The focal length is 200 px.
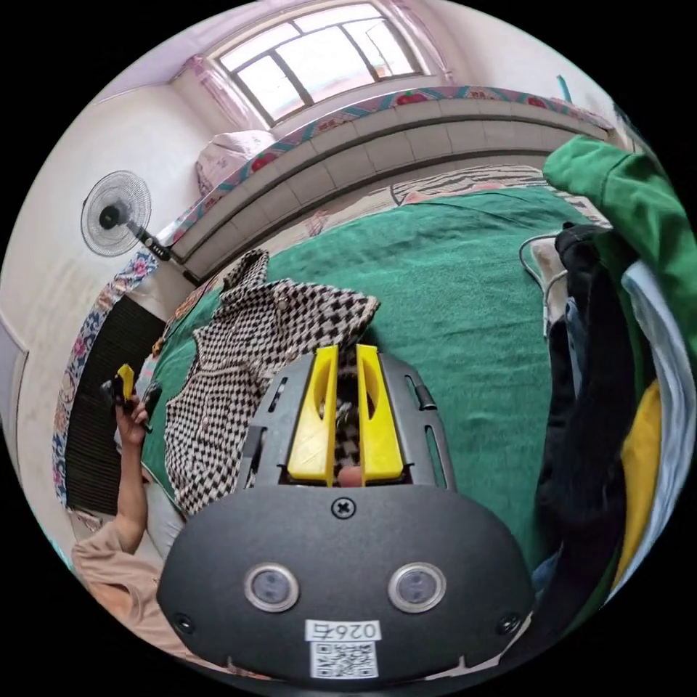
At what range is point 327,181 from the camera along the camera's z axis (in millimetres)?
1086

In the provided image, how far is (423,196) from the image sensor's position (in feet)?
1.801

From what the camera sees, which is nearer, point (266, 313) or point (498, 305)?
point (498, 305)

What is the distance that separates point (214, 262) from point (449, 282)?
2.011 meters

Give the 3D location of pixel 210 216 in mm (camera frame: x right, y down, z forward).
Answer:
(-1103, -1067, 1159)

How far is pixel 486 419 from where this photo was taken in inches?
9.40

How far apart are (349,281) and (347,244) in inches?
6.06

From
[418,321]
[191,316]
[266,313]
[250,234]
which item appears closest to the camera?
[418,321]

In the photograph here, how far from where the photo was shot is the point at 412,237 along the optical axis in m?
0.449

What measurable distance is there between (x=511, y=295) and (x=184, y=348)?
123.6 cm

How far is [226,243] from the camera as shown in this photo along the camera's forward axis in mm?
1401

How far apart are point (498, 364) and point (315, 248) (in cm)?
58.3

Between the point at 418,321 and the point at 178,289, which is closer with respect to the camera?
the point at 418,321

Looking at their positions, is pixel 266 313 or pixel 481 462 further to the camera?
pixel 266 313

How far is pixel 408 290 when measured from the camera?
0.384 metres

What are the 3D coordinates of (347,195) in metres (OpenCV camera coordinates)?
(-0.030, -1.084, 1.167)

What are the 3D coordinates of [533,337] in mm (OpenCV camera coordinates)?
(288, -25, 248)

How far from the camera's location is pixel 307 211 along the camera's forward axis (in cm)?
126.7

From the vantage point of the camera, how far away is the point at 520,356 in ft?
0.816

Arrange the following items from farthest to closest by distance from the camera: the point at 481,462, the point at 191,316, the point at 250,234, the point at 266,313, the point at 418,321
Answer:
the point at 250,234
the point at 191,316
the point at 266,313
the point at 418,321
the point at 481,462

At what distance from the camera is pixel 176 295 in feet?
4.577

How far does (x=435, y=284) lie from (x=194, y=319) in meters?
1.096

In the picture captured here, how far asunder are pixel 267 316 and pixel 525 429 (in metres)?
0.576
